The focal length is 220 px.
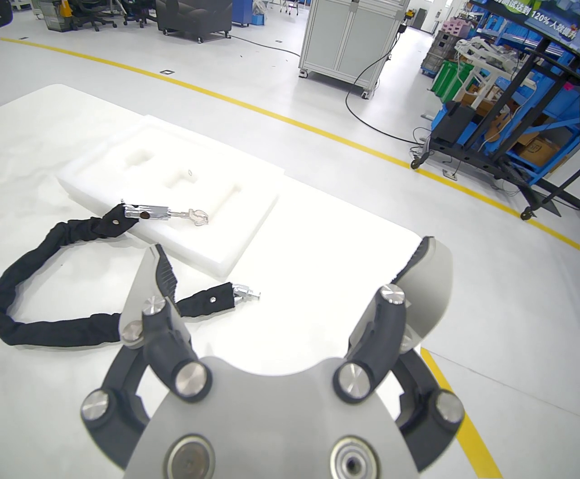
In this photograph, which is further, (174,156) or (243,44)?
(243,44)

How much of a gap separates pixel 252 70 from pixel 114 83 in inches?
58.63

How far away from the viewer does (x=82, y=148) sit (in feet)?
1.308

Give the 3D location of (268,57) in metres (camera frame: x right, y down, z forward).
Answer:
(-0.191, -2.493, 2.978)

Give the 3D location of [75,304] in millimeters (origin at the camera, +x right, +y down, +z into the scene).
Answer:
(-251, 86, 253)

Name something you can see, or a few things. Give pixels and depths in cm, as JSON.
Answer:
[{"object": "foam tray", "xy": [254, 199], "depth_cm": 34.5}]

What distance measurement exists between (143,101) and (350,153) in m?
1.760

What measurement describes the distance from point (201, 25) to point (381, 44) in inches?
102.42

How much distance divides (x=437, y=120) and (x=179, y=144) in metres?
2.871

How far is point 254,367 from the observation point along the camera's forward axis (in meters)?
0.243

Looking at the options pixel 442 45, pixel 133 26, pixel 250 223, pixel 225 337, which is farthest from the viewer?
pixel 442 45

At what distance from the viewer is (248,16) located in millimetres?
4150

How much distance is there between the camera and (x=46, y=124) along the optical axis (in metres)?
0.430

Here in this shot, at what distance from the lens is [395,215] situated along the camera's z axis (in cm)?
135.3

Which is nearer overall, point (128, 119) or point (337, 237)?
point (337, 237)

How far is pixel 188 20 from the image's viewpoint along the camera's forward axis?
291.9 cm

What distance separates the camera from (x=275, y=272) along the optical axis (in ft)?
1.038

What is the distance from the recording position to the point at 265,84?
2.341 meters
